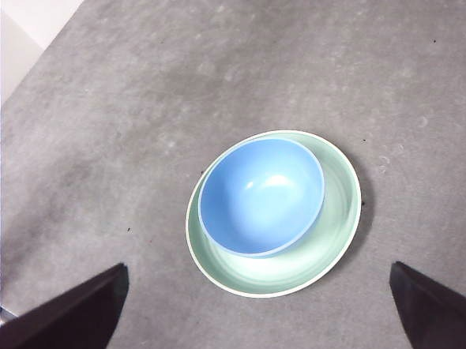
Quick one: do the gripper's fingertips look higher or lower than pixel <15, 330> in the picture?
Higher
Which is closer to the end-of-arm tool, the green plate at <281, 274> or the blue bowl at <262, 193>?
The green plate
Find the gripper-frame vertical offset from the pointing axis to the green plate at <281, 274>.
0.146 m down
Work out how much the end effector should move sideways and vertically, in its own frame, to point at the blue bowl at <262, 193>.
0.004 m right; 0.088 m down
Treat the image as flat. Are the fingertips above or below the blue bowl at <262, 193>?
Below
